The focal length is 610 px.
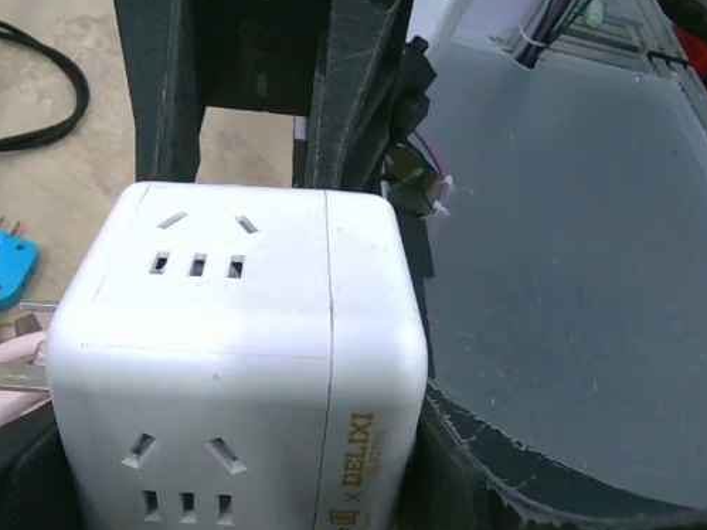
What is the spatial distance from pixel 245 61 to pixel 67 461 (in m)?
0.133

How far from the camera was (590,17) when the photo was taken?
94.0cm

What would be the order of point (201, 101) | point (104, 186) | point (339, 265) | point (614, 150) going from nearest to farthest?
1. point (339, 265)
2. point (201, 101)
3. point (104, 186)
4. point (614, 150)

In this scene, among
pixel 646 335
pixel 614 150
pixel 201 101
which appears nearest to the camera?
pixel 201 101

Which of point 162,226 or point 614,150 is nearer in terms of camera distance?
point 162,226

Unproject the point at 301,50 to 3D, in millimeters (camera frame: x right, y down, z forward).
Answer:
(-16, -64, 182)

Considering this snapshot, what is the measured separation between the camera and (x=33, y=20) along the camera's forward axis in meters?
0.563

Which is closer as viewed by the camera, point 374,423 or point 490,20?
point 374,423

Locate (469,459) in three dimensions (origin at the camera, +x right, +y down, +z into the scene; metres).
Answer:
(0.016, 0.027, 0.085)

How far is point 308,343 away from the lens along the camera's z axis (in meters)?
0.088

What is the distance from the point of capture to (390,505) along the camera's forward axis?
0.104 m

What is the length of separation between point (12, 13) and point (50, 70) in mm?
89

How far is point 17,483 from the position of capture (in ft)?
0.258

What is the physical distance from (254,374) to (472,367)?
424 millimetres

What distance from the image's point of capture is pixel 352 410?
89 mm

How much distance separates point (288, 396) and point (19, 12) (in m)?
0.632

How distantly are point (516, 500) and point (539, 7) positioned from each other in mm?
809

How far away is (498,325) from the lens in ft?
1.728

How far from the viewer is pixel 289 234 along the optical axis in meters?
0.107

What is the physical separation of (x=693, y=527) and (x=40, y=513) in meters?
0.083

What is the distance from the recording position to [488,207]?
61.1cm

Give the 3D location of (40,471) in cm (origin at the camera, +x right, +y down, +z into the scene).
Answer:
(-4.6, 3.0, 8.5)

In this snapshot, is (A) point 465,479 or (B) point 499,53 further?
(B) point 499,53
